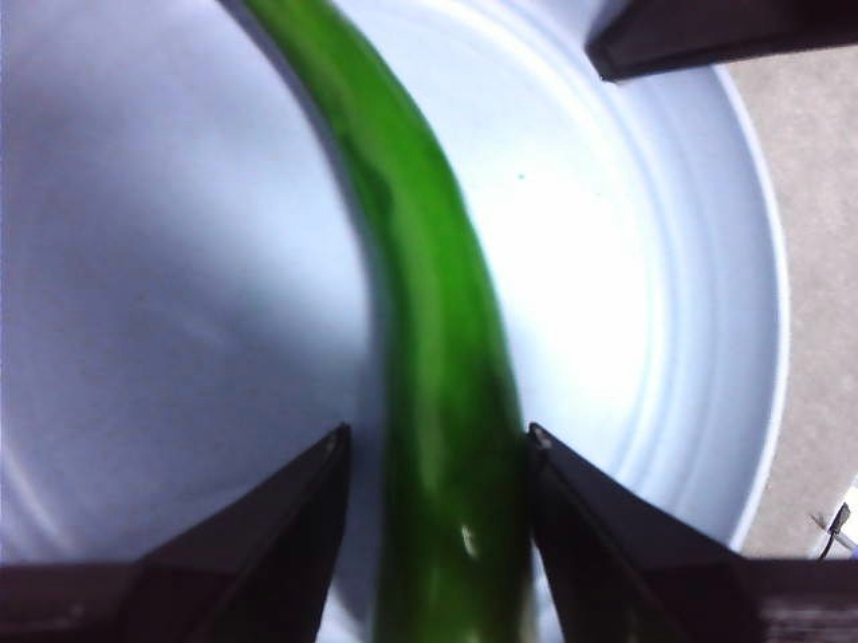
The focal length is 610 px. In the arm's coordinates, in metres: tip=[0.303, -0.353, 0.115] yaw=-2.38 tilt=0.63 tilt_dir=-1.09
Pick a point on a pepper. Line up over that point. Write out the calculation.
Pepper: at (436, 335)
Spot straight below the gripper: (438, 445)
Offset right in the image ≈ -0.001 m
Offset up in the image ≈ 0.024 m
Image right, in the arm's axes = (cos(yaw), sin(yaw)) = (cos(-2.38), sin(-2.38)) = (-0.724, -0.690)
Image up, in the arm's axes = (-sin(yaw), cos(yaw)) = (0.690, -0.724)
Move = offset right × image right + offset up × image up = -0.001 × (-0.724, -0.690) + 0.024 × (0.690, -0.724) = (0.017, -0.017) m
Goal = tip + move = (0.303, -0.353) + (0.017, -0.017) = (0.320, -0.370) m
Distance to move = √(0.017² + (-0.017)²) = 0.024 m
Already lined up (within 0.02 m)? 0.024 ≥ 0.02, so no
